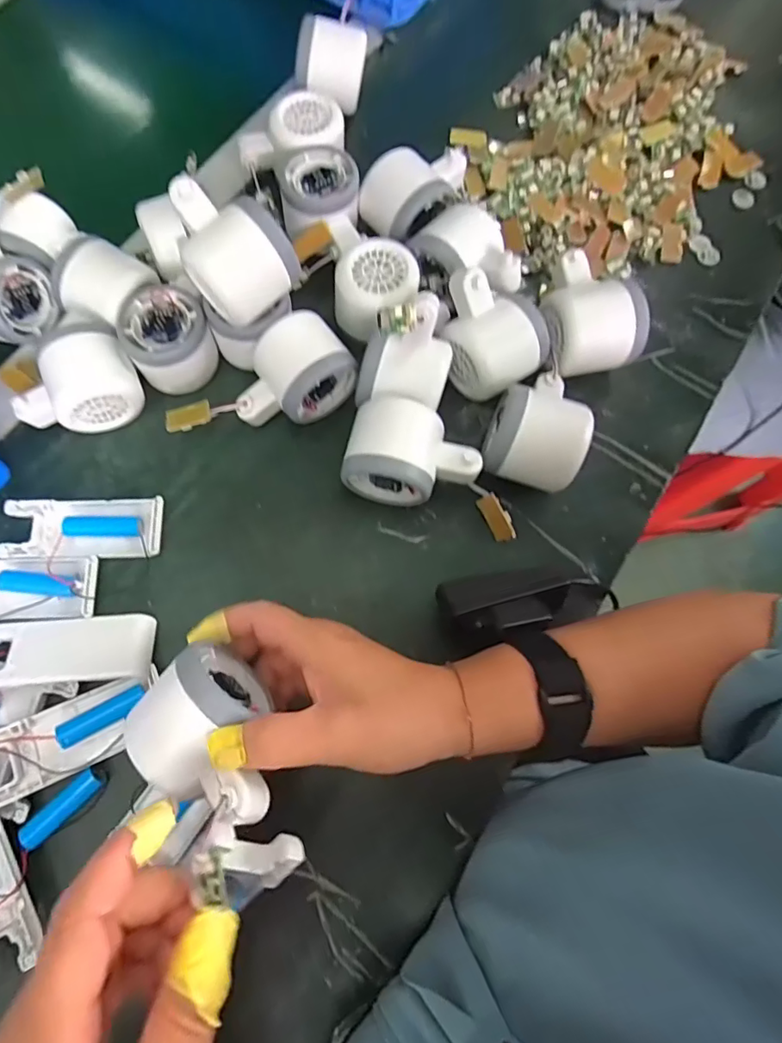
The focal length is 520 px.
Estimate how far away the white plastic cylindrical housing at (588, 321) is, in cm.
36.8
